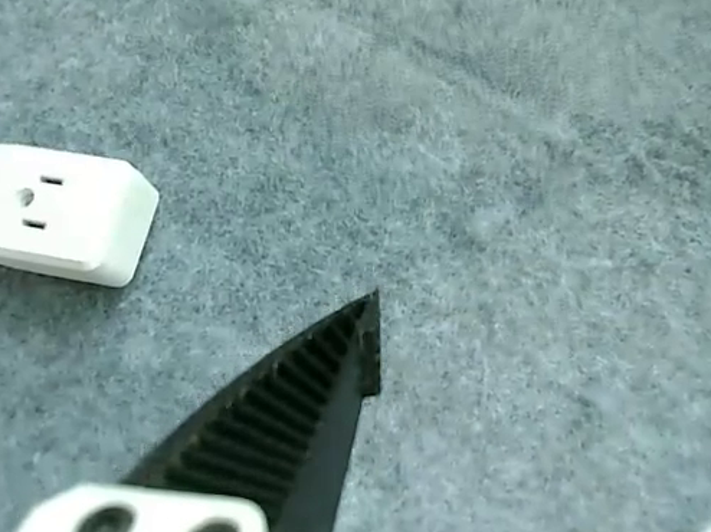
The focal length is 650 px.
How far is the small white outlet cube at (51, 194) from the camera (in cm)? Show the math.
Physical size ≈ 3.0 cm
Endpoints: (39, 272), (59, 152)
Apparent size = √((59 - 39)² + (272 - 152)²) = 122 px
Depth = focal length × physical size / apparent size = 650 × 3.0 / 122 = 16.0 cm
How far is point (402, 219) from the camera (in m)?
0.18
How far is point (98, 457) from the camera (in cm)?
16.3
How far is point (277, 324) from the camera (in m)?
0.17
